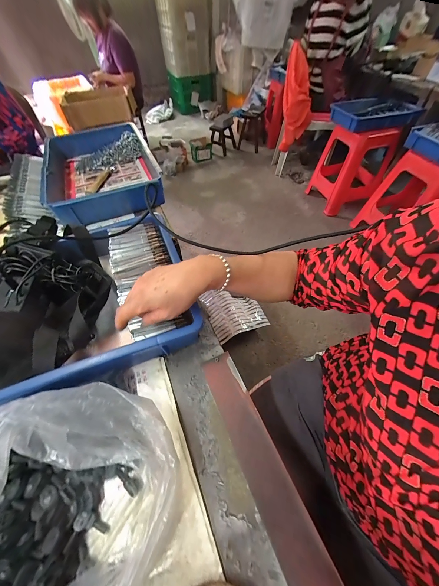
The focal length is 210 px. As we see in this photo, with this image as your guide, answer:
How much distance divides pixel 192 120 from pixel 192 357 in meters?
2.785

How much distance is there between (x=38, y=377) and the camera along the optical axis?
260 mm

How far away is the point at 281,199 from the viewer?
1664 millimetres

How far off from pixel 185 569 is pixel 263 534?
86mm

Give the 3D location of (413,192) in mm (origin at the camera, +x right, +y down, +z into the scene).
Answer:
(1162, -602, 1275)

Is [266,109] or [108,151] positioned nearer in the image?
[108,151]

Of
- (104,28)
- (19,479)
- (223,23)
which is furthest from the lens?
(223,23)

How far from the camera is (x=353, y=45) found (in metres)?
1.746

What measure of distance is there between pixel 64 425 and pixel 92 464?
0.057 m

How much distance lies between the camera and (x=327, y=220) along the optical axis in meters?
1.552

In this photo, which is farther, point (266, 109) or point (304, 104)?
point (266, 109)

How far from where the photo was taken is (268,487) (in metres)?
0.249

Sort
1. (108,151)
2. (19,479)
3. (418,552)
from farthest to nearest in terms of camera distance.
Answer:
(108,151), (19,479), (418,552)

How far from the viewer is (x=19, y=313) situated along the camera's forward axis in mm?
312

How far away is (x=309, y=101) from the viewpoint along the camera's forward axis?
1539mm

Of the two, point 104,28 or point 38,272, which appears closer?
point 38,272

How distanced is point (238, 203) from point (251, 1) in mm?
1402

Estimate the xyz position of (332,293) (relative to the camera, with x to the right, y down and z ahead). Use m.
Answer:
(0.156, 0.001, 0.295)

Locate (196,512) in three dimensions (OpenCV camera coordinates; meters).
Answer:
(-0.026, 0.248, 0.240)

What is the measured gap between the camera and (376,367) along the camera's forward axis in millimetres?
223

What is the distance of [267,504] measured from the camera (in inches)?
9.53

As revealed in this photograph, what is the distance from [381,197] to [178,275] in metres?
1.587

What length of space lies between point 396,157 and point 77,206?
6.079ft
